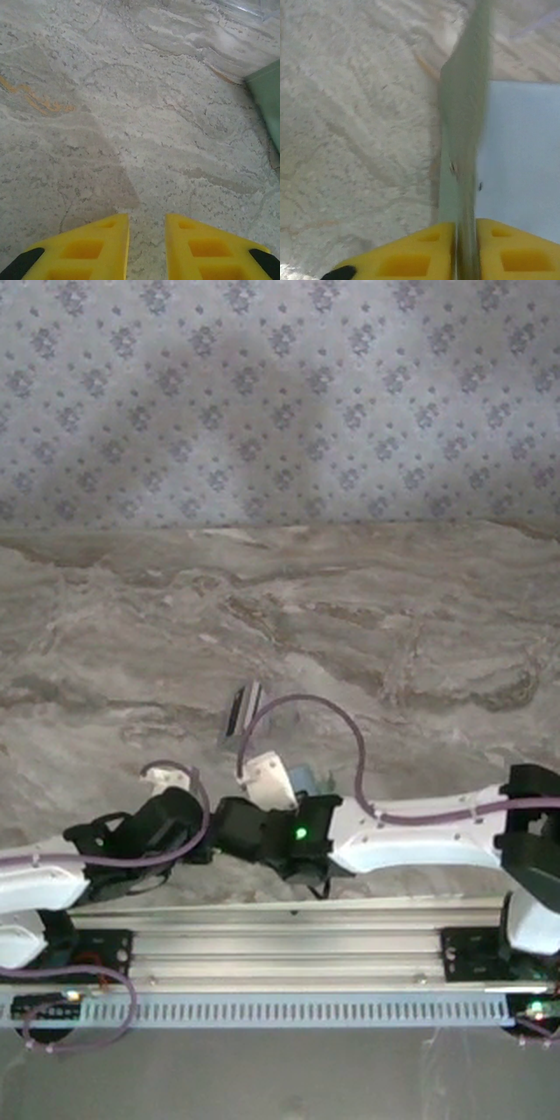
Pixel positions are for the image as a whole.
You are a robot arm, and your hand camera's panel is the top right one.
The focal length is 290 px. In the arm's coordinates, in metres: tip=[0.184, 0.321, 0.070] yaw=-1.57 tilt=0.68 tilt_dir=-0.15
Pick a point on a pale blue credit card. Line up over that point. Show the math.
Pale blue credit card: pixel (528, 161)
Spot straight below the gripper: (466, 234)
Offset right in the image ~ 0.042 m
Offset up in the image ~ 0.029 m
Image right, in the arm's axes = (cos(yaw), sin(yaw)) = (cos(-1.57), sin(-1.57)) = (0.001, -1.000)
Image up, in the arm's axes = (-sin(yaw), cos(yaw)) = (1.000, 0.001)
Move = offset right * image right + offset up * image up = 0.042 * (0.001, -1.000) + 0.029 * (1.000, 0.001) = (0.029, -0.042) m
Target = tip + move = (0.184, 0.321) + (0.029, -0.042) = (0.213, 0.279) m
Distance to move = sqrt(0.029**2 + (-0.042)**2) = 0.051 m
Lined up to begin with (within 0.02 m)? 0.051 >= 0.02, so no
